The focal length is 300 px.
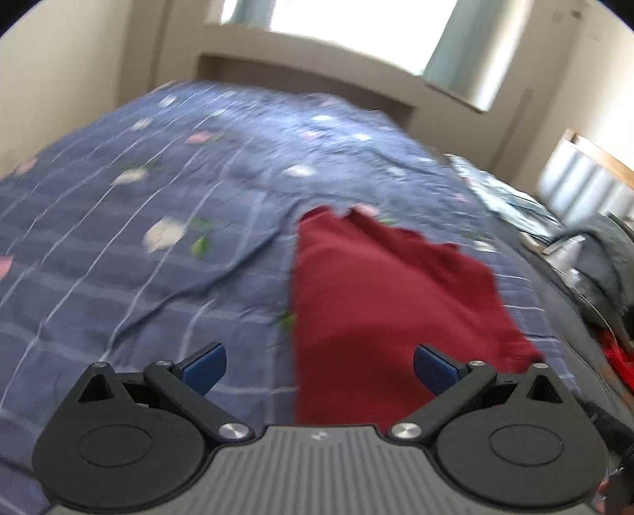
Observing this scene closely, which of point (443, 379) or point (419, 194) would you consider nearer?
point (443, 379)

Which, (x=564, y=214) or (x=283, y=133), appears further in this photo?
(x=564, y=214)

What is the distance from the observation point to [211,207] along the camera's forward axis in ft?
1.09

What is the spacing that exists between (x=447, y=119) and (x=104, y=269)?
2.00m

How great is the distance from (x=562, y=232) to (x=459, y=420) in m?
1.02

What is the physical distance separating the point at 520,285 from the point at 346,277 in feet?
1.22

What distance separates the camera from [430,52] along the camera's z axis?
5.403 ft

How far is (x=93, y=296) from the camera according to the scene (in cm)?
19.4

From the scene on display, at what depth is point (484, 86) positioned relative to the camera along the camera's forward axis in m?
1.54

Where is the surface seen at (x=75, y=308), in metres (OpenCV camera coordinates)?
(-0.202, 0.028, 0.178)

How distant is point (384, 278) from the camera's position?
0.764 feet

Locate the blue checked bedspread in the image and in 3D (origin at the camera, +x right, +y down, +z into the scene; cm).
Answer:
[159, 246], at (-16.0, -2.8, 25.9)

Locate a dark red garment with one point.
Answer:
(388, 301)

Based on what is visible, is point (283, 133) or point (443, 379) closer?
point (443, 379)

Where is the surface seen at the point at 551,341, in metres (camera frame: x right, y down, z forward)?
(0.350, 0.102, 0.337)

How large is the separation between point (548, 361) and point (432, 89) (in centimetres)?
176.6

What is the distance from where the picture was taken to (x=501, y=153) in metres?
1.74

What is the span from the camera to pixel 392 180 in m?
0.58

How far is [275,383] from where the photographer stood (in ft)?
0.66
